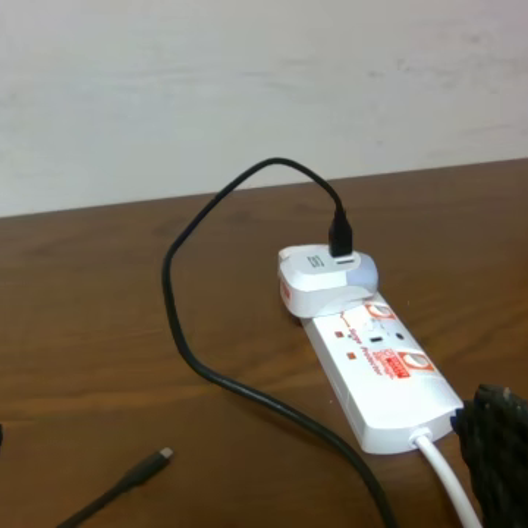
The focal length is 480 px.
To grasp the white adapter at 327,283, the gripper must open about 7 cm.
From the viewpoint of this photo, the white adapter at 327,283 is 34 cm away.
